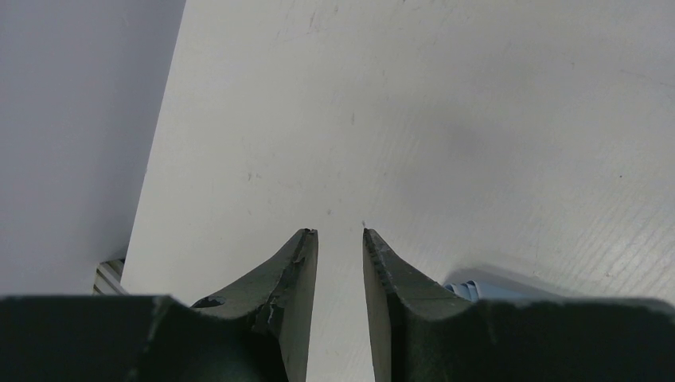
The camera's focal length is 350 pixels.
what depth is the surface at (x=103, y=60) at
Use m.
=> approx. 0.388 metres
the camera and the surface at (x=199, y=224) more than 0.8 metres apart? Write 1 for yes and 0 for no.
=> 0
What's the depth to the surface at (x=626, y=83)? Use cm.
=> approx. 21.2 centimetres
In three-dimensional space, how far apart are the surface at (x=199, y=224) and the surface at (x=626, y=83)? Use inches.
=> approx. 16.3 inches
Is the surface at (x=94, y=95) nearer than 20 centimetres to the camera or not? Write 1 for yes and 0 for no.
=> 0
